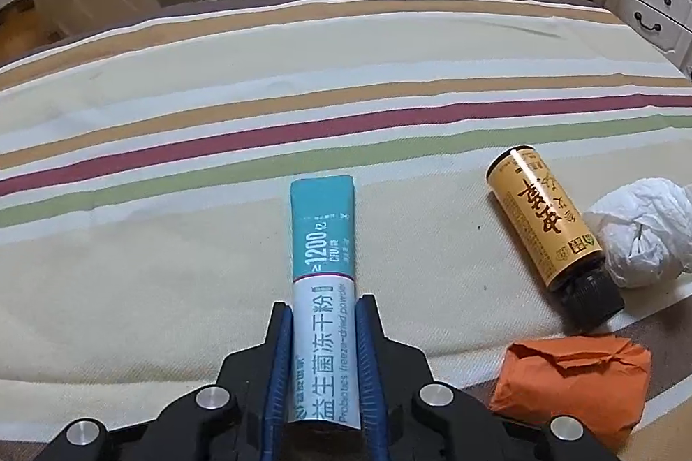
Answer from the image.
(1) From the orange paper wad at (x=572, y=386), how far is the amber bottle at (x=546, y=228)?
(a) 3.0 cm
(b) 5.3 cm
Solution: b
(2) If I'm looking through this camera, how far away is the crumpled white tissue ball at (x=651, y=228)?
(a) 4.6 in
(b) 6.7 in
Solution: a
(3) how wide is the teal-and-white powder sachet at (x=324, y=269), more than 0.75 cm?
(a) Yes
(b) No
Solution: a
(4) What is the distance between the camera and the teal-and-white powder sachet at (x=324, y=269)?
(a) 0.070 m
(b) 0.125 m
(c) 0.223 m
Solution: b
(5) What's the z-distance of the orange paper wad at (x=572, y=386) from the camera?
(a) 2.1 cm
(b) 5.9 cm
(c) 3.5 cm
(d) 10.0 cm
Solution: d
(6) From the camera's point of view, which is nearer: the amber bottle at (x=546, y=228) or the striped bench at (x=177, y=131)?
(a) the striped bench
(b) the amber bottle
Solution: b
